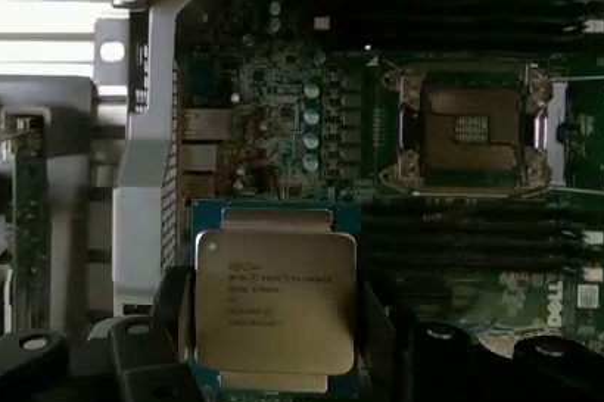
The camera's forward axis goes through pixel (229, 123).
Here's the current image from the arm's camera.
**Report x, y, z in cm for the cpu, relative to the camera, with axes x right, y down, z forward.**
1.0, 4.0, 13.7

